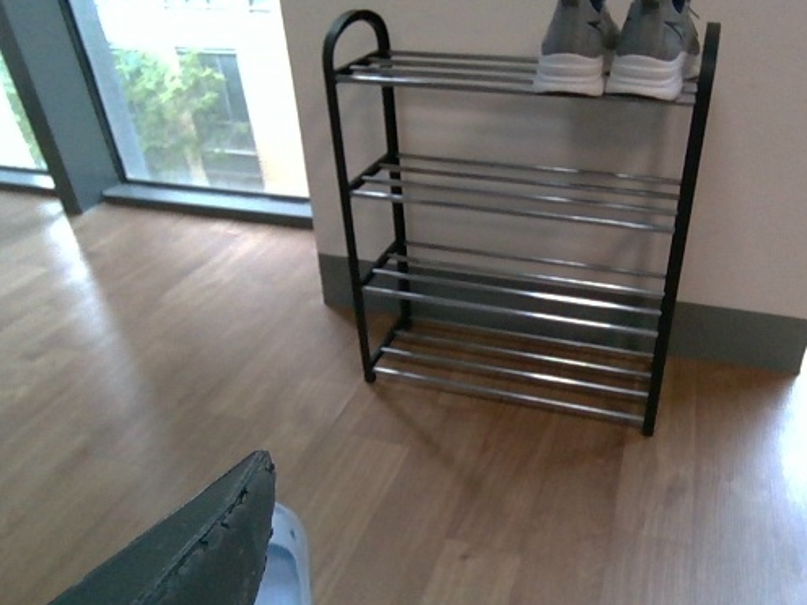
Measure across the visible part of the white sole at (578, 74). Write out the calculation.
True span ≈ 7.8 cm
Edges: (536, 71), (603, 76)
Span in pixels = √((603 - 536)² + (76 - 71)²) = 67 px
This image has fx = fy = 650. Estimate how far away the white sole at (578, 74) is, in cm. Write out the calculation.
Depth = focal length × true span / span in pixels = 650 × 7.8 / 67 = 75.7 cm
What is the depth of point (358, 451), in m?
0.958
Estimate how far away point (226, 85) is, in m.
1.561
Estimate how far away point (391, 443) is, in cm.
97.0
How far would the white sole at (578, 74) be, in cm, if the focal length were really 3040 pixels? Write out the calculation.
Depth = focal length × true span / span in pixels = 3040 × 7.8 / 67 = 353.9 cm
